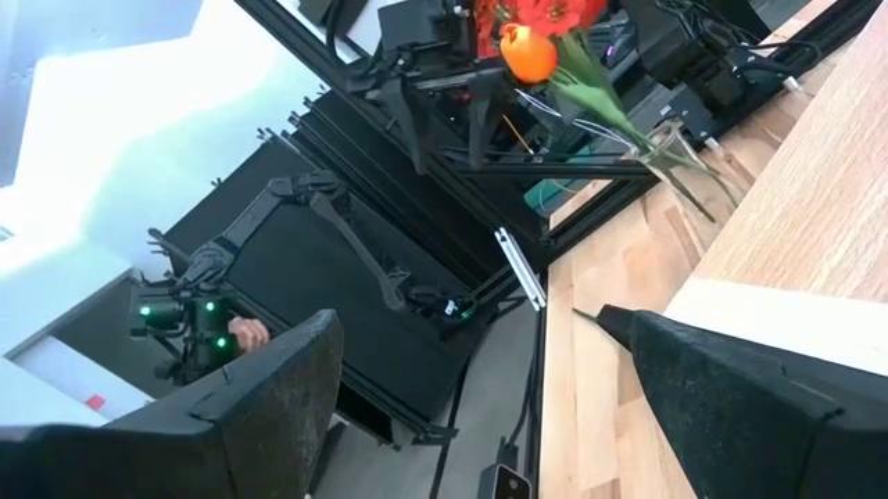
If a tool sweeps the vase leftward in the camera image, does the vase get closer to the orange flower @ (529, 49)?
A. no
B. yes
B. yes
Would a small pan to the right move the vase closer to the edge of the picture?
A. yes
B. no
B. no
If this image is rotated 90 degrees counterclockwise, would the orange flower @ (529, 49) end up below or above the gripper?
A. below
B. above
B. above
